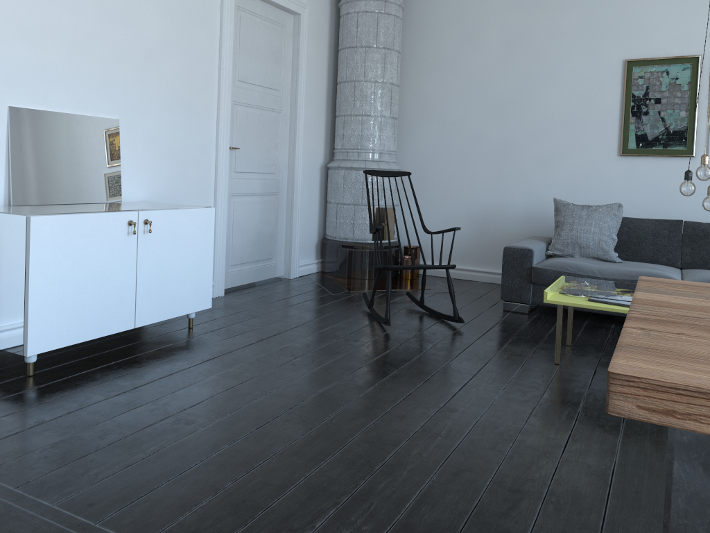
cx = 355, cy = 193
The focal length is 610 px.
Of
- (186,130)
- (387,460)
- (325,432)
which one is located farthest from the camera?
(186,130)

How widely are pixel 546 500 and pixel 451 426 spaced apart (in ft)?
1.84

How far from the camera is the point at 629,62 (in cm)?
515

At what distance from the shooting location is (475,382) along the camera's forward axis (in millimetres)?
2929

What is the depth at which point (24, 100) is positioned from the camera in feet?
10.4

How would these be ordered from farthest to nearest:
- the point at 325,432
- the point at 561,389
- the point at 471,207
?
the point at 471,207, the point at 561,389, the point at 325,432

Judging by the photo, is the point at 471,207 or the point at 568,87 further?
the point at 471,207

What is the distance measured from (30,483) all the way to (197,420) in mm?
631

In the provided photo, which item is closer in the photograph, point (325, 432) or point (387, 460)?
point (387, 460)

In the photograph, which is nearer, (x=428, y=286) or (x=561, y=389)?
(x=561, y=389)

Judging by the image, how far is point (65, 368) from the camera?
288 centimetres

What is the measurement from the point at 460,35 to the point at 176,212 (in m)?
3.54

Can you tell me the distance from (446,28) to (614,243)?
2.58 meters

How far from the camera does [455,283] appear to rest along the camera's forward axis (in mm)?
5615

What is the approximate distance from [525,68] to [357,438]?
4178 millimetres

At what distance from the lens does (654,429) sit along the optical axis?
245 cm

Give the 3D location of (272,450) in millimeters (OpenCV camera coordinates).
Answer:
(-286, 895, 2128)

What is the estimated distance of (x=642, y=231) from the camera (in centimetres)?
476

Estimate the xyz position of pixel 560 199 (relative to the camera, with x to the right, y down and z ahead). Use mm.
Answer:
(1685, 48, 5005)

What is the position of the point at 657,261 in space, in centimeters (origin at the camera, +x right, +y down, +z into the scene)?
(232, 52, 468)

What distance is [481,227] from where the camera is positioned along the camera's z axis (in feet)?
18.9

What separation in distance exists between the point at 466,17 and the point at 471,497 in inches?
188

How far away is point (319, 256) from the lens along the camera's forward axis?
19.5 ft
